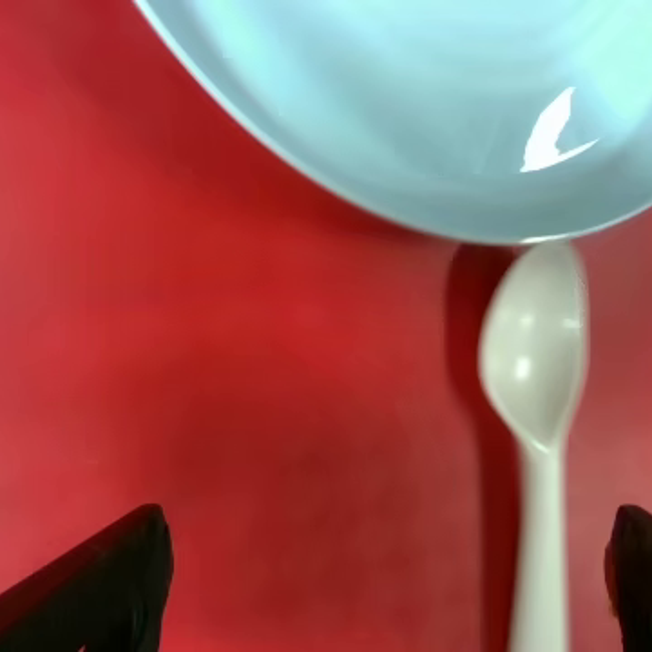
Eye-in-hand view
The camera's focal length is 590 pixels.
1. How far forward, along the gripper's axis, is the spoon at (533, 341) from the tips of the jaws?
6.5 centimetres
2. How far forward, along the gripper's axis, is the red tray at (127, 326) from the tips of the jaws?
3.9 centimetres
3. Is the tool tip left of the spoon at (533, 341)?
yes
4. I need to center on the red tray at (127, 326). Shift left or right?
left
